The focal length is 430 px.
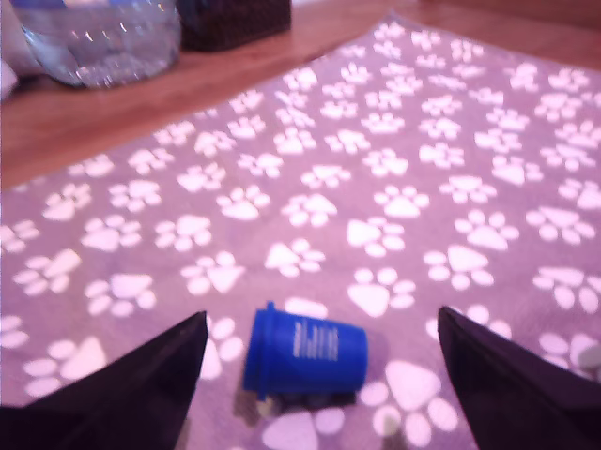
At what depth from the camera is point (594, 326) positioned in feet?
0.602

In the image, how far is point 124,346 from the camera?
18.7cm

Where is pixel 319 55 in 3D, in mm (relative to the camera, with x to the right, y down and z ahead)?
(22, -189, 475)

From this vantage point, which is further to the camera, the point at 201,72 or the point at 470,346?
the point at 201,72

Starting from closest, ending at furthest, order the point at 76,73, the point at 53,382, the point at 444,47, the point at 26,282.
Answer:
the point at 53,382 < the point at 26,282 < the point at 76,73 < the point at 444,47

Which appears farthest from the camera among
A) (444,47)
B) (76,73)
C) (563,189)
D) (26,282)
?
(444,47)

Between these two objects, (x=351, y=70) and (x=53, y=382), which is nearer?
(x=53, y=382)

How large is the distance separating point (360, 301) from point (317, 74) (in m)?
0.285

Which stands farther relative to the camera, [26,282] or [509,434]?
[26,282]

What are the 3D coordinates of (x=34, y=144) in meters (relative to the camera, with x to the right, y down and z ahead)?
(-0.209, -0.063, 0.338)

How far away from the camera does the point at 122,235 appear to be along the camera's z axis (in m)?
0.245

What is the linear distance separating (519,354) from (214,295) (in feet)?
0.469

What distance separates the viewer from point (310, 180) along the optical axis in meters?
0.281

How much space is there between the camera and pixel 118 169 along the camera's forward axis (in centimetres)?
30.3

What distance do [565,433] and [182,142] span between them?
1.004 ft

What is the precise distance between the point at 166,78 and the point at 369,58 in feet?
0.684

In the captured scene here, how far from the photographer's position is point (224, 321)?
0.640ft

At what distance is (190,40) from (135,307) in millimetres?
402

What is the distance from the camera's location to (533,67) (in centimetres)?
40.4

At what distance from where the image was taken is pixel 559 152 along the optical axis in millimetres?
295

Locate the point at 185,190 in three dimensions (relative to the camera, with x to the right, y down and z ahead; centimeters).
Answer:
(-7.5, -2.2, 27.9)

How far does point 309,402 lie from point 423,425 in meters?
0.042

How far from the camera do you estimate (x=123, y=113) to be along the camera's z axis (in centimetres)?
37.6
